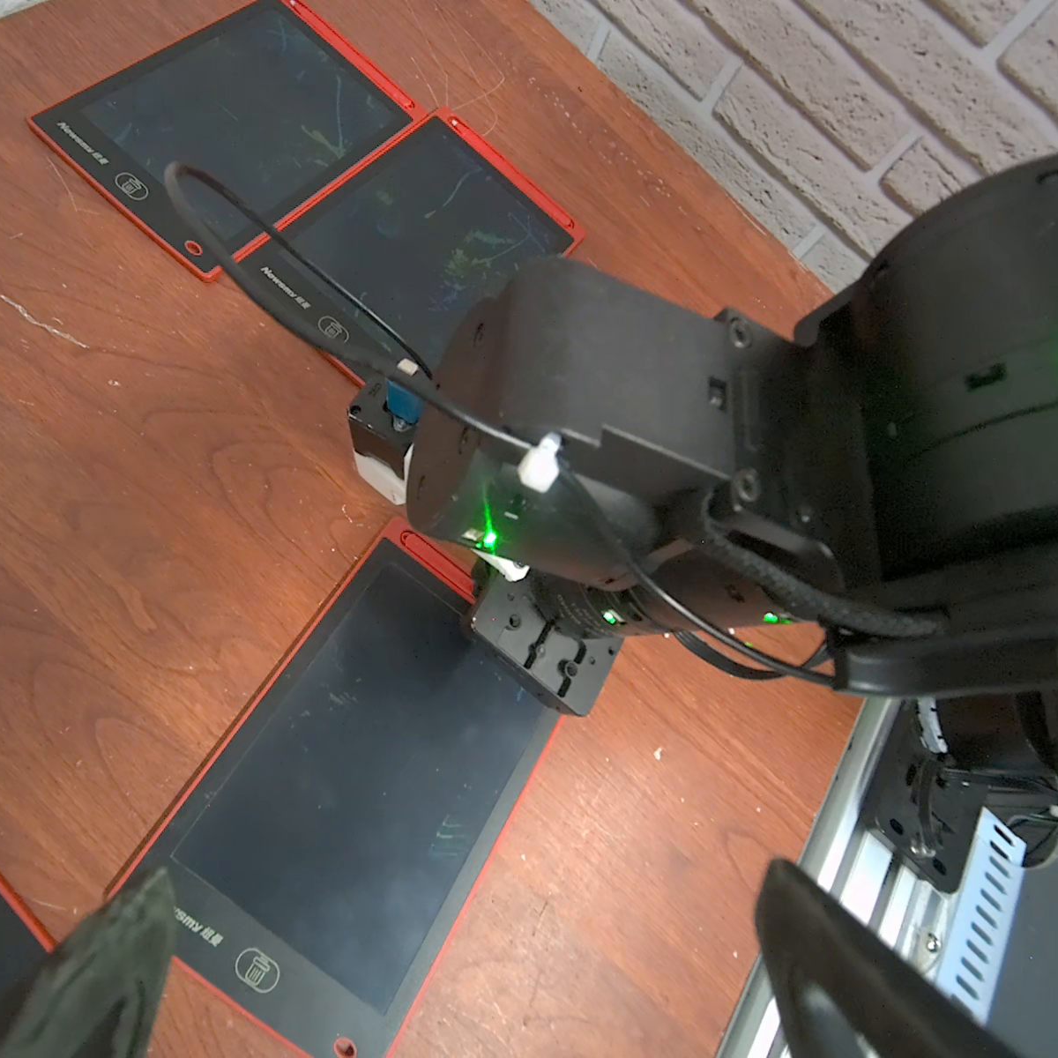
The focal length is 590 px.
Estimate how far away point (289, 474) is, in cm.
33.7
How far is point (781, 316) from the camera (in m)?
0.482
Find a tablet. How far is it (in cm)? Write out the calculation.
Location: (323, 843)
Opposite edges: (247, 709), (475, 881)
Apparent size = √((475 - 247)² + (881 - 709)²) = 286 px
True size ≈ 14.0 cm
Distance from the camera = focal length · true size / apparent size = 590 · 14.0 / 286 = 28.9 cm
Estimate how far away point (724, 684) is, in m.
0.370
